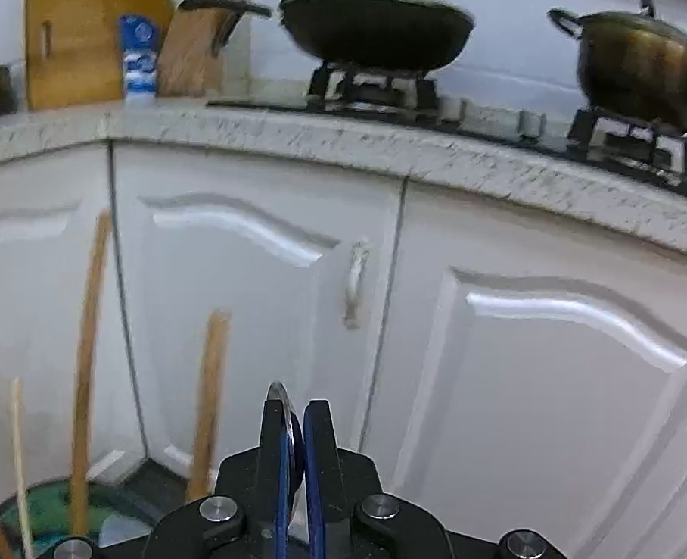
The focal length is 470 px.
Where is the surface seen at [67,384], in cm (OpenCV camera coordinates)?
(-45.0, 17.2, 65.6)

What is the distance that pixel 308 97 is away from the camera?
2.606 ft

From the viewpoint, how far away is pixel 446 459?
571 millimetres

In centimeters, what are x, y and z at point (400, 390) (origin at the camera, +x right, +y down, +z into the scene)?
(7.3, 13.7, 56.6)

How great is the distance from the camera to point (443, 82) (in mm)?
947

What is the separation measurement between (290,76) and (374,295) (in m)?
0.776

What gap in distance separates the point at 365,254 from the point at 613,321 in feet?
0.930

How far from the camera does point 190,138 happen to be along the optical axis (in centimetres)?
53.7

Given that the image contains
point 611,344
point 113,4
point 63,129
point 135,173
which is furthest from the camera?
point 113,4

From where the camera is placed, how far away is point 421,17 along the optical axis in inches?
23.07

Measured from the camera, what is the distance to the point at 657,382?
422 millimetres

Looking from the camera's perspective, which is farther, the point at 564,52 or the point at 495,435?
the point at 564,52

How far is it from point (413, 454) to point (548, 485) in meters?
0.190

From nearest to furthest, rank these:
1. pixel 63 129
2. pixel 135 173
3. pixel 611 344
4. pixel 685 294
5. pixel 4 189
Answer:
pixel 685 294, pixel 611 344, pixel 4 189, pixel 63 129, pixel 135 173

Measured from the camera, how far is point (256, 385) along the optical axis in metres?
0.668

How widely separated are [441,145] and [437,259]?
0.409 ft

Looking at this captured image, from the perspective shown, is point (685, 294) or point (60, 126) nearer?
point (685, 294)

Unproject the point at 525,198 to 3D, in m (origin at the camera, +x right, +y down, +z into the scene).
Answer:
(0.171, -0.076, 0.408)

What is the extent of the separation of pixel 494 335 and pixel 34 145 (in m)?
0.600

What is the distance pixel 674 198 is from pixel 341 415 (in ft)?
1.604

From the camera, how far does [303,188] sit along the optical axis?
52.5 cm

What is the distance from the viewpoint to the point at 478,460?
0.551m

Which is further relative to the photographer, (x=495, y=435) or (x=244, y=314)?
(x=244, y=314)
